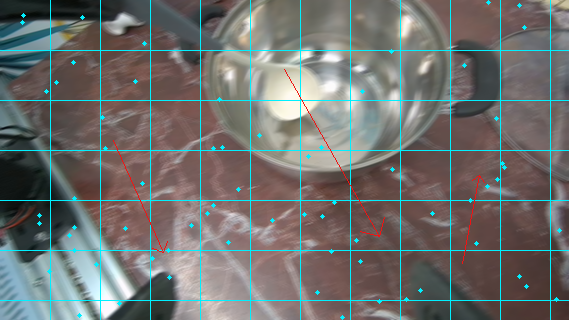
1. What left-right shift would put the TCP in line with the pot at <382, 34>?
0.119 metres to the right
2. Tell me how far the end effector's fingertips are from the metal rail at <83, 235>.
0.373 metres
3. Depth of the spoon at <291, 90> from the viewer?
0.330 metres
